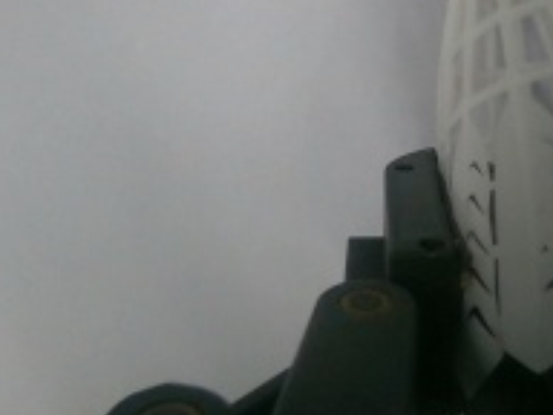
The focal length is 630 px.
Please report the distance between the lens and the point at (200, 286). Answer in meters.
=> The point at (200, 286) sits about 0.142 m away.
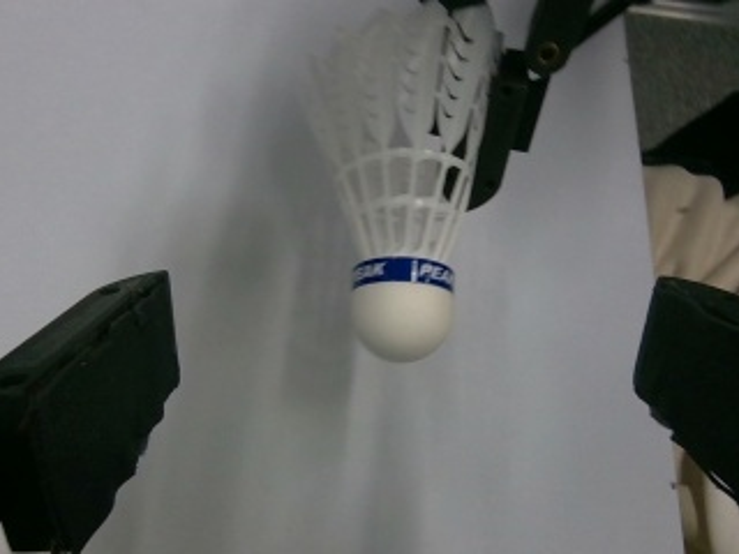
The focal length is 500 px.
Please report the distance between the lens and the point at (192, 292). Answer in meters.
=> The point at (192, 292) sits about 0.205 m away.
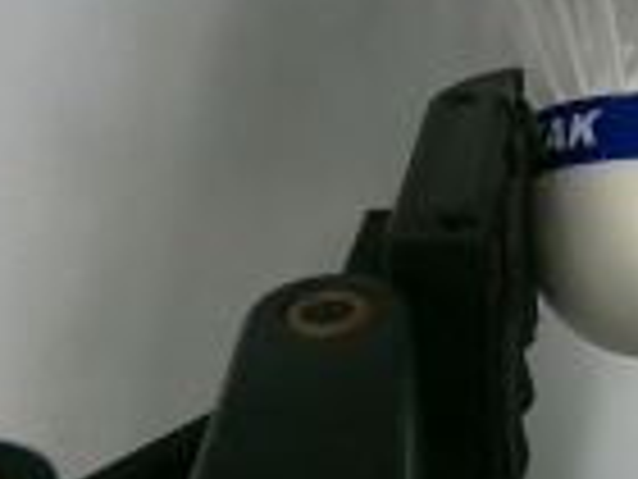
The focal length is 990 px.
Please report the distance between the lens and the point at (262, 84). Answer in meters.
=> The point at (262, 84) sits about 0.191 m away.
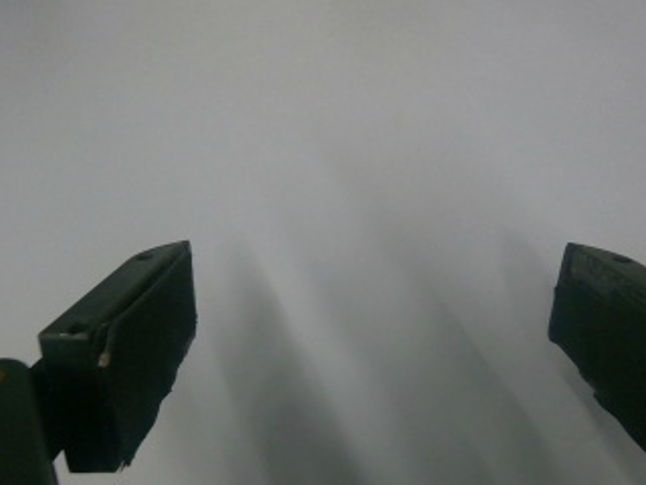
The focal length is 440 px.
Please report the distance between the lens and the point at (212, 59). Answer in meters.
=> The point at (212, 59) sits about 0.186 m away.
